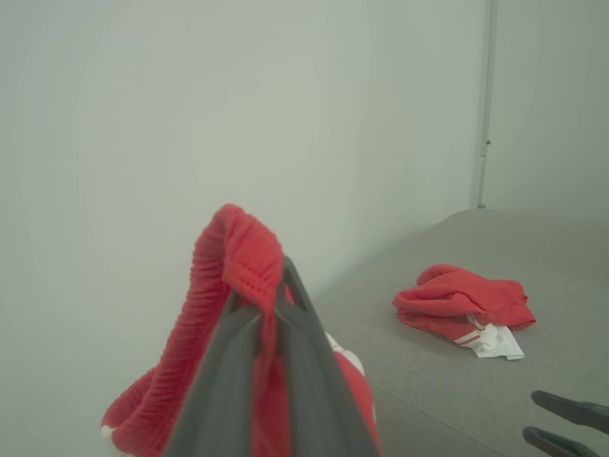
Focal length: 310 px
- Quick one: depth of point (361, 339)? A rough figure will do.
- 53 centimeters from the camera.
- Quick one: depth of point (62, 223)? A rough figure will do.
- 41 centimeters from the camera.
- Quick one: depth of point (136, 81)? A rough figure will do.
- 45 centimeters from the camera.
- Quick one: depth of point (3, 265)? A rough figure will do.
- 37 centimeters from the camera.
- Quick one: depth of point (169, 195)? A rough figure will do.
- 53 centimeters from the camera.
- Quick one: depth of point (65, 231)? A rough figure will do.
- 42 centimeters from the camera.
